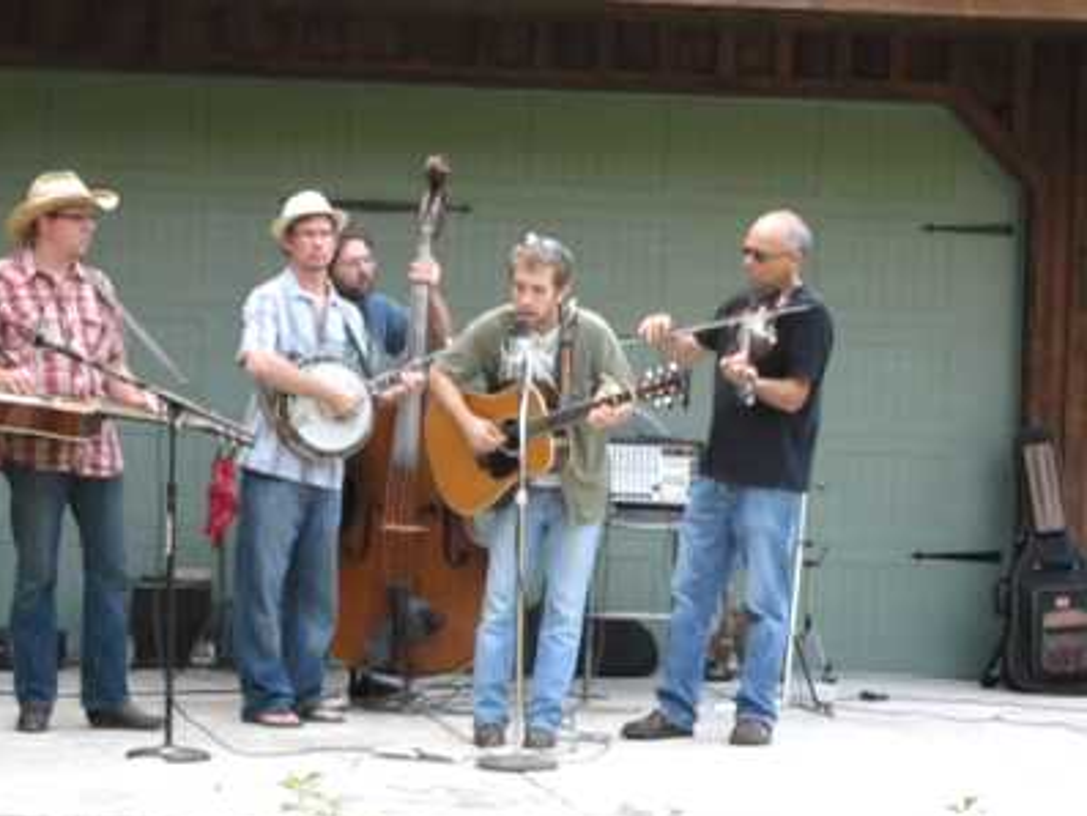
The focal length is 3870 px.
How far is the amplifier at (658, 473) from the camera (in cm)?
1411.6
